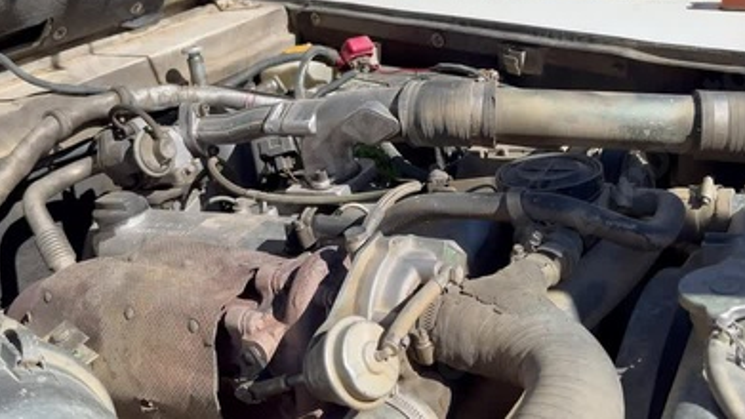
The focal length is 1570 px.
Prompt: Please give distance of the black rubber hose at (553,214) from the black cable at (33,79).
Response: The distance is about 73.9cm.

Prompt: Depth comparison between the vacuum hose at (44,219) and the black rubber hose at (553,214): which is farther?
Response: Looks like the vacuum hose.

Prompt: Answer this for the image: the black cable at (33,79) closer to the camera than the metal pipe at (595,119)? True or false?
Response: false

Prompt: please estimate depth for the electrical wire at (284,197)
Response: It's 190.9cm away.

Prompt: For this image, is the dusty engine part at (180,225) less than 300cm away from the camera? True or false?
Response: true

